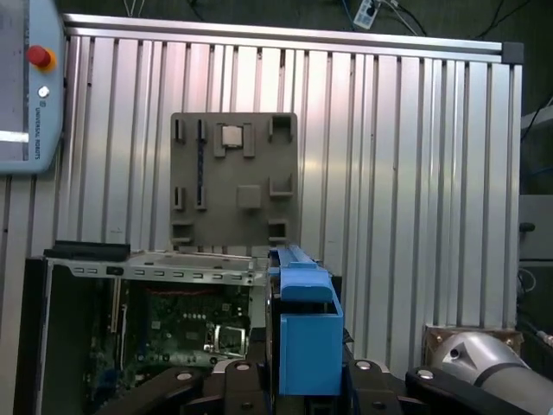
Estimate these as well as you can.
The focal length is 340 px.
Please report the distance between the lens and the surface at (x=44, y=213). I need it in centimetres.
55.7

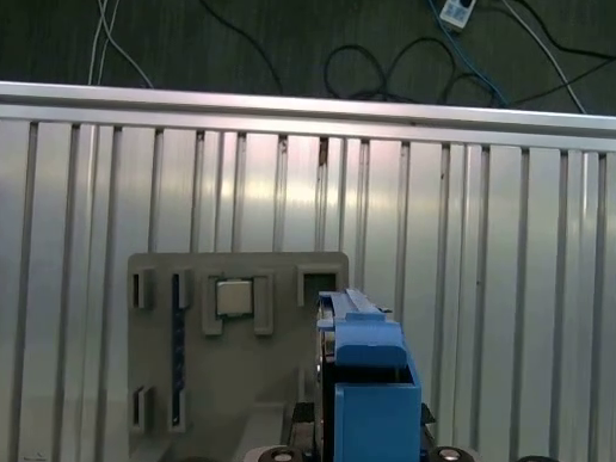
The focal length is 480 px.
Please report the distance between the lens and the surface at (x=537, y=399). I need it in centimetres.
44.9

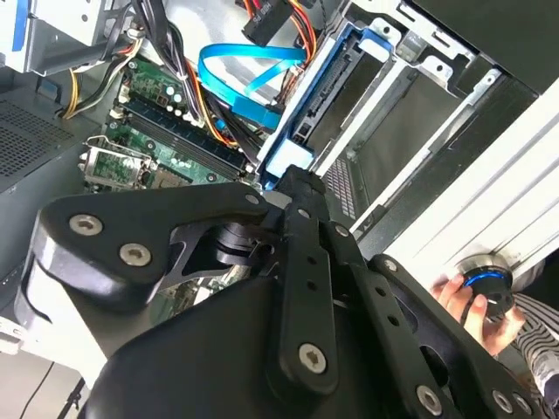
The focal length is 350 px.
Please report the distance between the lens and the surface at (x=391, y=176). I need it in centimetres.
27.1

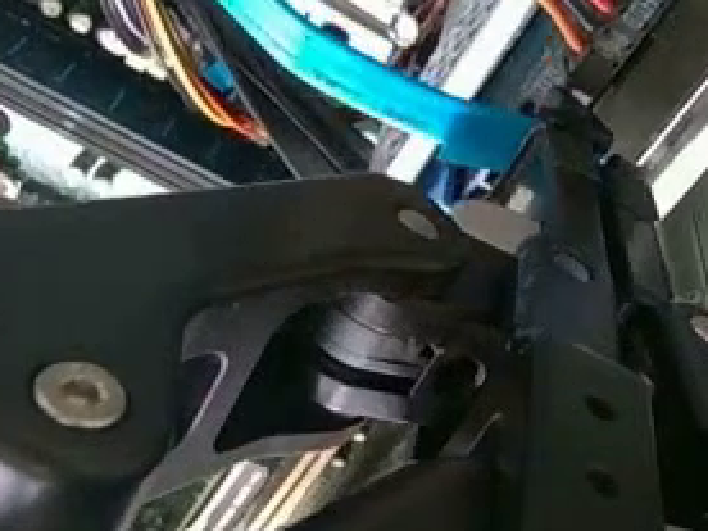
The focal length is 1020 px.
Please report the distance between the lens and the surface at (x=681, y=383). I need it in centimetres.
11.0

